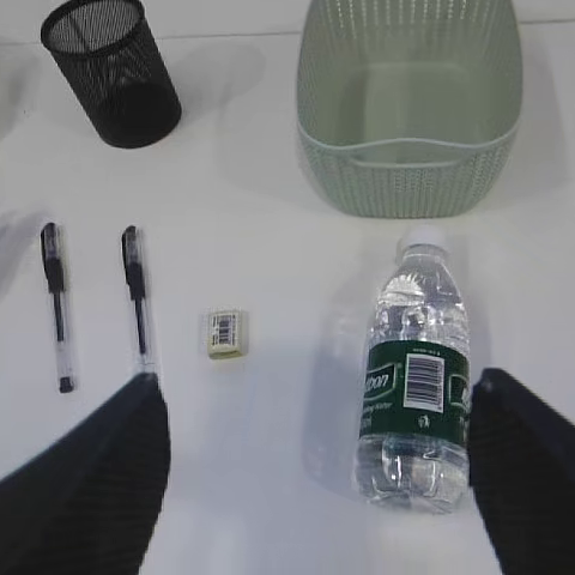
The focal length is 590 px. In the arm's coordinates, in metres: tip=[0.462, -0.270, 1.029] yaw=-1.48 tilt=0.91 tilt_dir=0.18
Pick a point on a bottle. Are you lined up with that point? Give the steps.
Bottle: pixel (416, 383)
Going straight down, the gripper lands at: (360, 507)
Error right in the picture ≈ 0.035 m
Error up in the picture ≈ 0.056 m
Picture right, in the arm's axes = (cos(yaw), sin(yaw)) = (cos(-1.48), sin(-1.48)) = (0.091, -0.996)
Picture up, in the arm's axes = (-sin(yaw), cos(yaw)) = (0.996, 0.091)
Move = error right * picture right + error up * picture up = 0.035 * (0.091, -0.996) + 0.056 * (0.996, 0.091) = (0.059, -0.030) m
Goal = tip + move = (0.462, -0.270) + (0.059, -0.030) = (0.521, -0.300) m
Length of the move = sqrt(0.059^2 + (-0.030)^2) = 0.066 m
Lined up (within 0.02 m)? 0.066 >= 0.02, so no
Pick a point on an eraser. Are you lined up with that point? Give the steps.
Eraser: pixel (224, 332)
Going straight down, the gripper lands at: (360, 507)
Error right in the picture ≈ -0.087 m
Error up in the picture ≈ 0.112 m
Picture right, in the arm's axes = (cos(yaw), sin(yaw)) = (cos(-1.48), sin(-1.48)) = (0.091, -0.996)
Picture up, in the arm's axes = (-sin(yaw), cos(yaw)) = (0.996, 0.091)
Move = error right * picture right + error up * picture up = -0.087 * (0.091, -0.996) + 0.112 * (0.996, 0.091) = (0.104, 0.097) m
Goal = tip + move = (0.462, -0.270) + (0.104, 0.097) = (0.566, -0.173) m
Length of the move = sqrt(0.104^2 + 0.097^2) = 0.142 m
Lined up (within 0.02 m)? 0.142 >= 0.02, so no
